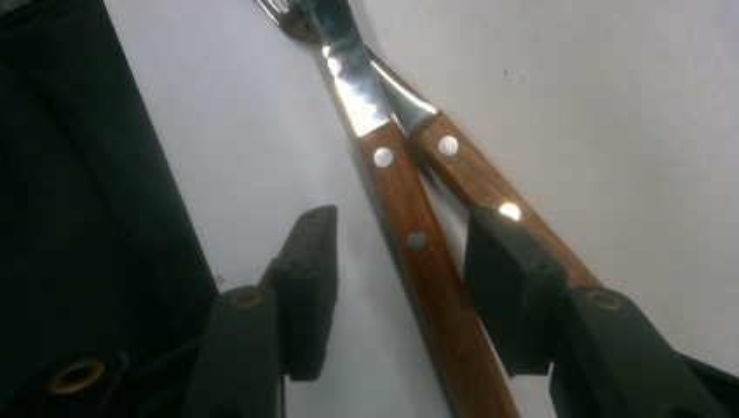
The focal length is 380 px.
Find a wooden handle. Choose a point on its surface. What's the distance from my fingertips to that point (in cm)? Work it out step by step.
Where the fingertips would meet: pixel (398, 238), depth ~ 11.2 cm
Wooden handle: pixel (462, 357), depth ~ 10.8 cm
Forward = object depth - fingertip depth = 10.8 - 11.2 = -0.4 cm
Right of the fingertips ~ 1.8 cm
Down from the fingertips ~ 3.4 cm
Distance = sqrt(forward**2 + right**2 + down**2) = sqrt((-0.4)**2 + 1.8**2 + 3.4**2) = 3.9 cm
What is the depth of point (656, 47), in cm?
12.4
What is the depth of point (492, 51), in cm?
12.8
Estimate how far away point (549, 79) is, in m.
0.126
